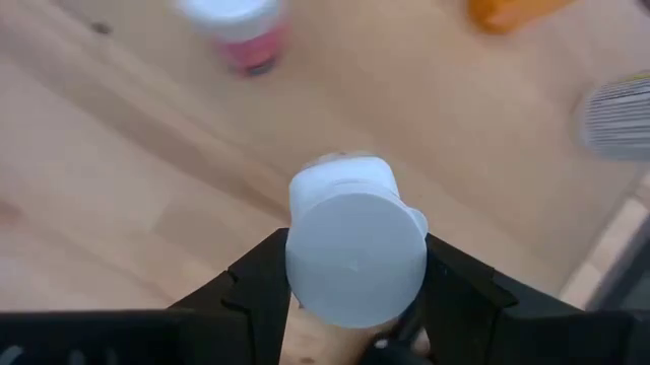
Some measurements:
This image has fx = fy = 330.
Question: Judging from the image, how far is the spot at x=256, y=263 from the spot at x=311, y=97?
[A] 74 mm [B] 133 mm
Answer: B

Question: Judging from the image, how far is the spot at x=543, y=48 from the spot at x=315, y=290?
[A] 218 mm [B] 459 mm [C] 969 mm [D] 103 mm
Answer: A

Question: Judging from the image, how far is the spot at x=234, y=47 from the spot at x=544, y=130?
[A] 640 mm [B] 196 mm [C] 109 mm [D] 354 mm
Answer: B

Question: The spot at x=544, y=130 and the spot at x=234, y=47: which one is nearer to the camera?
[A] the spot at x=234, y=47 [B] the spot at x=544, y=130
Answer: A

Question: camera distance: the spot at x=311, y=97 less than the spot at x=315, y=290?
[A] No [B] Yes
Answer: A

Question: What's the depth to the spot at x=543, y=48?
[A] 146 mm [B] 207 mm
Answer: B

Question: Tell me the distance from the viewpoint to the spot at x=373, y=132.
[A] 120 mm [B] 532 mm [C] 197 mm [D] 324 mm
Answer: C

